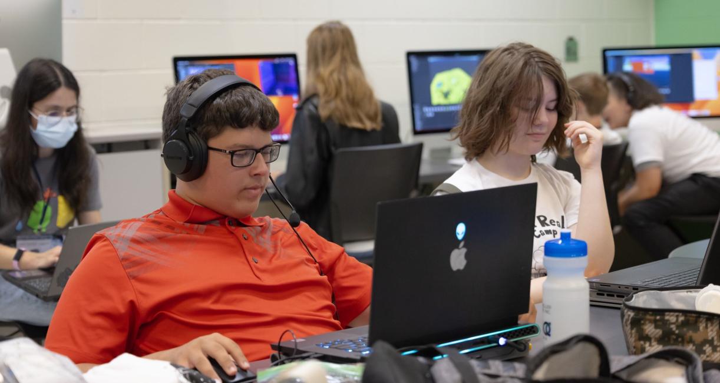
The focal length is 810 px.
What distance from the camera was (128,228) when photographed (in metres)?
1.42

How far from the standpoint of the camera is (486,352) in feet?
3.86

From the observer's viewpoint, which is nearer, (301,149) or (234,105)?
(234,105)

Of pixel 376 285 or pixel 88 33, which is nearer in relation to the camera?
pixel 376 285

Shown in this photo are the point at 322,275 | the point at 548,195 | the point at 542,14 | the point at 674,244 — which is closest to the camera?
the point at 322,275

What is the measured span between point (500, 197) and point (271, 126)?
1.65 feet

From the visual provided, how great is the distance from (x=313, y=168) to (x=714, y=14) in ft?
10.3

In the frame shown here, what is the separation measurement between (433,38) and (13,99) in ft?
8.52

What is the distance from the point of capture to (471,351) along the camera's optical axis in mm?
1153

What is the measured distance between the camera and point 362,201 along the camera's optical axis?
120 inches

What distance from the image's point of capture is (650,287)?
143 cm

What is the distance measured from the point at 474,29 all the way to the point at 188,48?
175cm

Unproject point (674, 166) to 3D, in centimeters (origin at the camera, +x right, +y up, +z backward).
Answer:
(158, 13, -405)

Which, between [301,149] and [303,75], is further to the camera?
[303,75]

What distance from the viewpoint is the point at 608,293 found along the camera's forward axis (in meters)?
1.51

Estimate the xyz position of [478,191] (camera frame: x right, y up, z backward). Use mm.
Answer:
(163, 0, -1114)

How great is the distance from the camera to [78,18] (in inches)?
139

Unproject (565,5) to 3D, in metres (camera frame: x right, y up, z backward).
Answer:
(1.28, 1.16, -5.02)

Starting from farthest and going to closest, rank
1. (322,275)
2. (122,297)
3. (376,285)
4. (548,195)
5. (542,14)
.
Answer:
1. (542,14)
2. (548,195)
3. (322,275)
4. (122,297)
5. (376,285)

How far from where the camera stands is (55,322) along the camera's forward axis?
1283 mm

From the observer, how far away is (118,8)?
362 centimetres

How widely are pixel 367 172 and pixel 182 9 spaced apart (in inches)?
55.7

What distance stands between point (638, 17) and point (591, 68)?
21.3 inches
